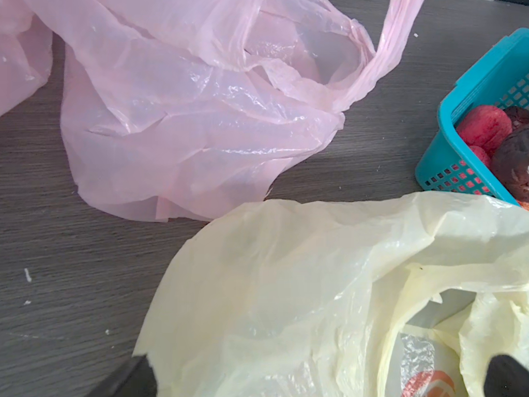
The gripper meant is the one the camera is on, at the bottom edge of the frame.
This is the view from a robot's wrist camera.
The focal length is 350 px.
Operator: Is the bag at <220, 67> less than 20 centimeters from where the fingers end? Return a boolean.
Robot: True
